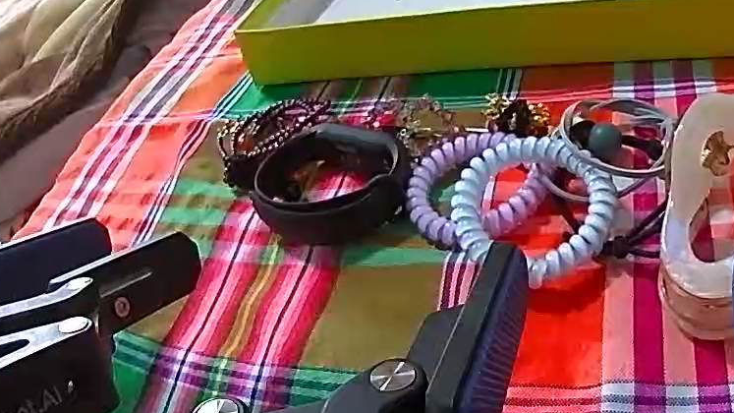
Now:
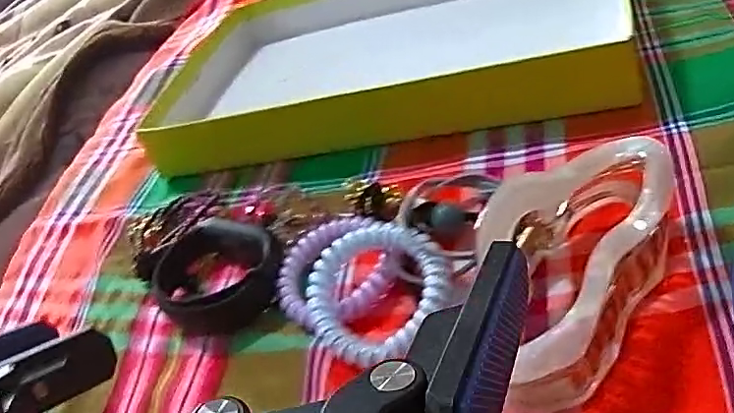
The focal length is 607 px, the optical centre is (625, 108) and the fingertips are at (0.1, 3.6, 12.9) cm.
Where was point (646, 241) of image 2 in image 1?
out of view
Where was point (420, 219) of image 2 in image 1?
[576, 138]
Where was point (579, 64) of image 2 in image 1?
[732, 5]
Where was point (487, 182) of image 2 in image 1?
[643, 109]
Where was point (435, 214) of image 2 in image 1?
[593, 135]
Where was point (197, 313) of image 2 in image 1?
[306, 219]
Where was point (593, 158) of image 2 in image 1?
out of view
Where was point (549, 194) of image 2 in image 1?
[733, 118]
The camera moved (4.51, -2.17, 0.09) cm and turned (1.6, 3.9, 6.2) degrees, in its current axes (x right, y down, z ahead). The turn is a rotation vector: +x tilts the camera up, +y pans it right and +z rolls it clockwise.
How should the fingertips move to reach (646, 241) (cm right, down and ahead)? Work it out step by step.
Same point in image 1: out of view, so can't triangulate
Depth ~ 17.2 cm
Right of the camera = (x - centre x) * depth / focal length = (646 - 625) * 17.2 / 607 = 0.6 cm
Down from the camera = (y - centre y) * depth / focal length = (241 - 108) * 17.2 / 607 = 3.8 cm
Offset = (right, down, depth) - fingertips = (0.6, 3.8, 17.2) - (0.1, 3.6, 12.9) = (0.5, 0.2, 4.3) cm
If I closed now, would that point be between the fingertips? no
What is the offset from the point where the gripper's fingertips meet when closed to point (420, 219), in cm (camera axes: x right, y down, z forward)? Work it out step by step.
Same point in image 1: (576, 138)
Lens distortion: too large to triangulate
Depth ~ 21.2 cm
Right of the camera ~ -7.6 cm
Down from the camera ~ 4.1 cm
Offset = (right, down, depth) - fingertips = (-7.6, 4.1, 21.2) - (0.1, 3.6, 12.9) = (-7.7, 0.5, 8.3) cm
If I closed now, would that point be between the fingertips? no
